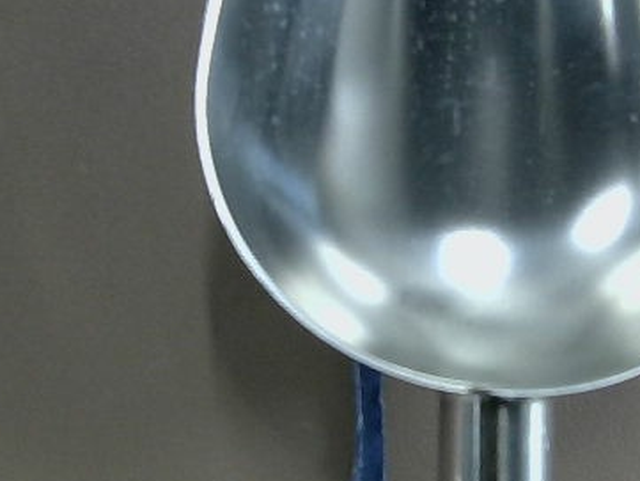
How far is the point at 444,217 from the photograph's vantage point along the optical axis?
0.14m

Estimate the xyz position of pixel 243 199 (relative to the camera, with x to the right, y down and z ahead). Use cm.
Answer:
(-1.2, -0.6, 13.4)

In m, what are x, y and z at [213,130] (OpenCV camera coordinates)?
(-0.016, -0.017, 0.132)

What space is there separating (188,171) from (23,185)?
0.03m

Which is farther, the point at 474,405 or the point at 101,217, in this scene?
the point at 101,217

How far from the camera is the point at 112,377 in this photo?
176 mm

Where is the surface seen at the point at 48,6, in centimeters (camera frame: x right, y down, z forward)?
(-5.5, -4.8, 17.8)

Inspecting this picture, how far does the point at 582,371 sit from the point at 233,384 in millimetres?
78

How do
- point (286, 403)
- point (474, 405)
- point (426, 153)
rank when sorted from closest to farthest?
point (474, 405)
point (426, 153)
point (286, 403)

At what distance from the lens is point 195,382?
17.5 centimetres

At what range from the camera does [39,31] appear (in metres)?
0.18

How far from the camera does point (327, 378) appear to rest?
0.17 metres

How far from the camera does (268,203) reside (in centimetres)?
13.7

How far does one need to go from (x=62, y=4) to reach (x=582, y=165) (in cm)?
11.0

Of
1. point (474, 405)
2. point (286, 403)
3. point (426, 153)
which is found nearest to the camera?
point (474, 405)

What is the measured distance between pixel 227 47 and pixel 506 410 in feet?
0.24

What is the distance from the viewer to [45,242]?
0.18m

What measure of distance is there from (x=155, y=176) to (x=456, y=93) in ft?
0.22

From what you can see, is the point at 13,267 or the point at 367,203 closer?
the point at 367,203

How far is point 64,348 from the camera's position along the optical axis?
0.580ft

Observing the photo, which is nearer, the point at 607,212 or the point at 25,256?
the point at 607,212

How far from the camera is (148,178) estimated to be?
0.18 metres

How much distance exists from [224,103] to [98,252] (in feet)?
0.19
